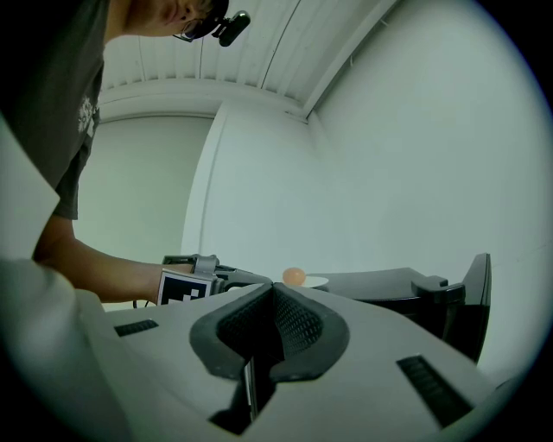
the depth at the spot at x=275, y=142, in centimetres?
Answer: about 106.5 cm
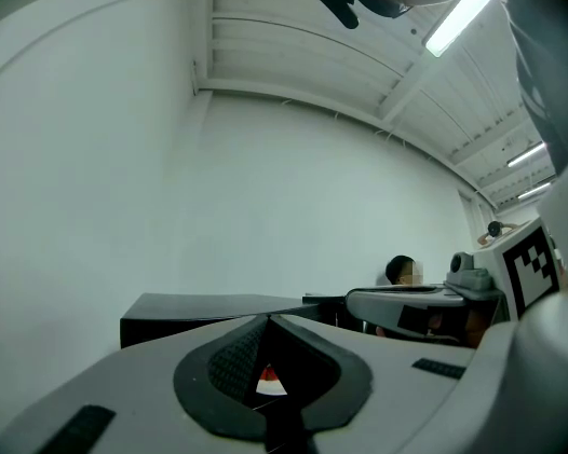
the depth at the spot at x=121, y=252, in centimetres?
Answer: about 48.0 cm
